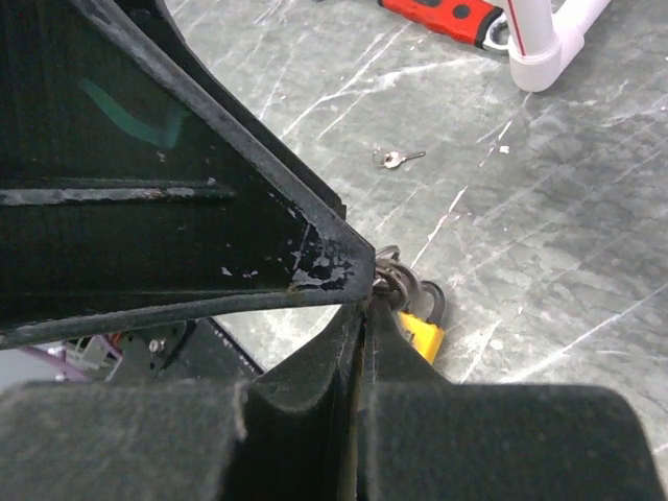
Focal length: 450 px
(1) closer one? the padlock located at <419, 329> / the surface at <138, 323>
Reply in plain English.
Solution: Looking at the padlock located at <419, 329> and the surface at <138, 323>, the camera sits closer to the surface at <138, 323>.
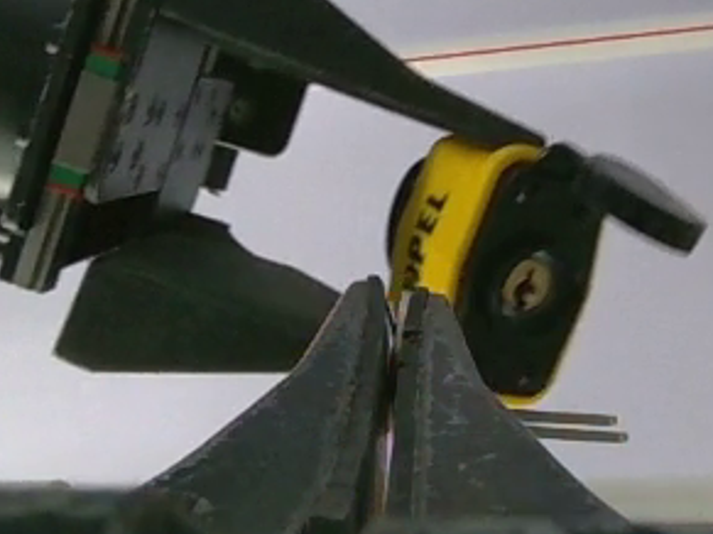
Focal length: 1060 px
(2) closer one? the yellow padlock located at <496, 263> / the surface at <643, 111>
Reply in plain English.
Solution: Looking at the yellow padlock located at <496, 263> and the surface at <643, 111>, the camera sits closer to the yellow padlock located at <496, 263>.
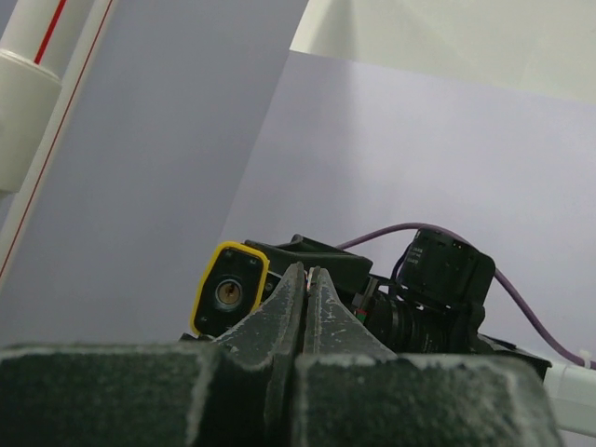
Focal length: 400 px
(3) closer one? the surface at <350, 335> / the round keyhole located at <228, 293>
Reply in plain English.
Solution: Looking at the surface at <350, 335> and the round keyhole located at <228, 293>, the camera sits closer to the surface at <350, 335>.
